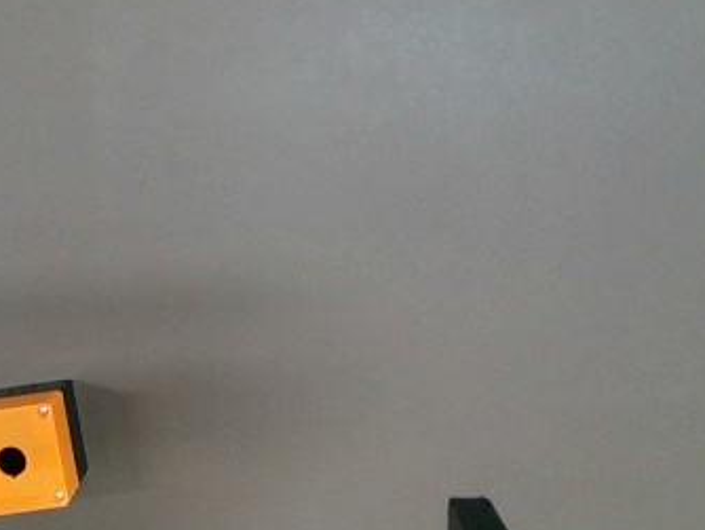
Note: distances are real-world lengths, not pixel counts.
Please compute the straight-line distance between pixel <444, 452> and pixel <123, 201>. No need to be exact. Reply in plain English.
Roughly 318mm in a straight line.
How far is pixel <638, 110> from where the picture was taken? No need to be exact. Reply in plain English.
634mm or so.
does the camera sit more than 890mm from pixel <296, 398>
No
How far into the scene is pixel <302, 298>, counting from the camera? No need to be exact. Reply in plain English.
633mm.
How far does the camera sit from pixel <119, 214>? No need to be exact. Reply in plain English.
Pixel <119, 214> sits about 611mm away.
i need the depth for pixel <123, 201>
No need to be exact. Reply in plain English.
I'd estimate 610mm.
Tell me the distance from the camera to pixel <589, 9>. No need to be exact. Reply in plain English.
Roughly 619mm from the viewpoint.
